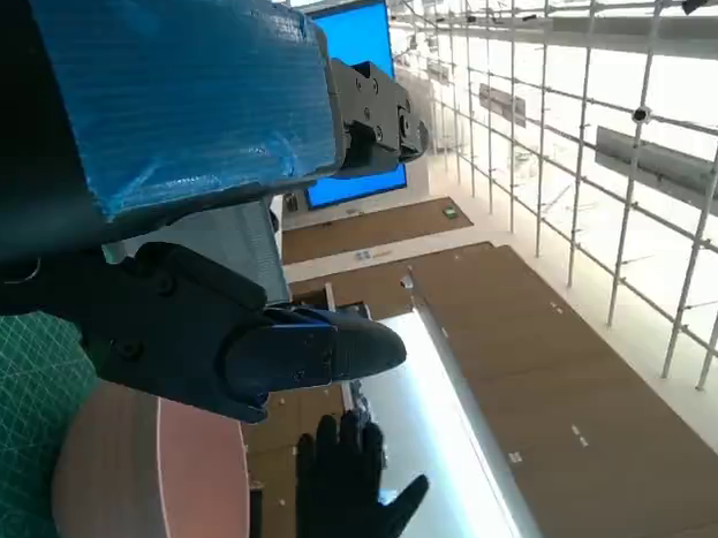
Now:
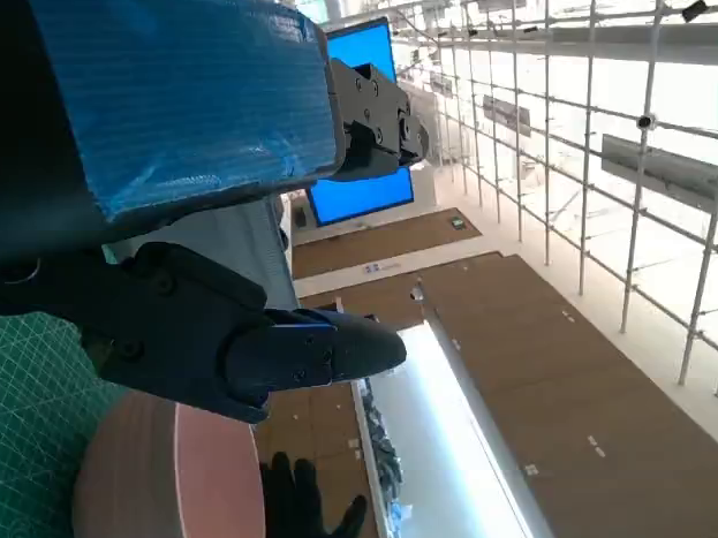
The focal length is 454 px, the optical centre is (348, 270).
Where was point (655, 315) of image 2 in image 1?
[641, 308]
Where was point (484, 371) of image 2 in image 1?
[472, 360]
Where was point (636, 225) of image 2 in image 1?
[627, 218]
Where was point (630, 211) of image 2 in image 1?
[622, 204]
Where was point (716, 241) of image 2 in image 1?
[704, 236]
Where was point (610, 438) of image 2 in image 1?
[593, 428]
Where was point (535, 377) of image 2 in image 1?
[522, 367]
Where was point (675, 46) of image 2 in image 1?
[675, 39]
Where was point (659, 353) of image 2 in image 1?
[645, 346]
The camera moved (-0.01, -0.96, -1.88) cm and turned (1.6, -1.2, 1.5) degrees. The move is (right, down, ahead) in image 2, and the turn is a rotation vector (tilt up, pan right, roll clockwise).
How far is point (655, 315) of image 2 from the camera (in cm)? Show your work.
Same point in image 1: (641, 308)
Lens distortion: small
Without the rotation = (641, 308) rotated by (-1.6, 1.2, -1.5) degrees = (657, 313)
Disparity in x = 657 - 655 = 2 px, too small to triangulate
Depth by eye ≈ 312.9 cm
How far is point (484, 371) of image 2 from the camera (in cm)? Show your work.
Same point in image 1: (472, 360)
Lens distortion: small
Without the rotation = (472, 360) rotated by (-1.6, 1.2, -1.5) degrees = (486, 370)
Disparity in x = 486 - 484 = 2 px, too small to triangulate
Depth by eye ≈ 295.6 cm
